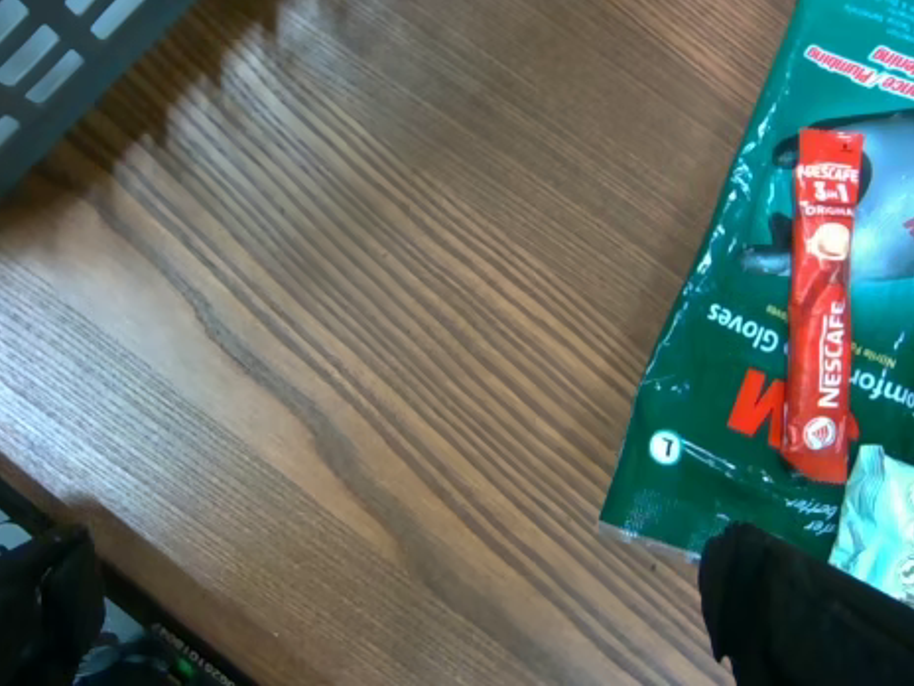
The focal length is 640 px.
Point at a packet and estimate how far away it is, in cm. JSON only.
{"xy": [907, 66], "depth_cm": 28.6}
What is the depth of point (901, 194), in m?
0.284
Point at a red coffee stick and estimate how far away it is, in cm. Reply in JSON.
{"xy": [828, 174], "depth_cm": 28.2}
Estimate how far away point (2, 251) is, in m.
0.299
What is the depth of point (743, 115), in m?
0.304
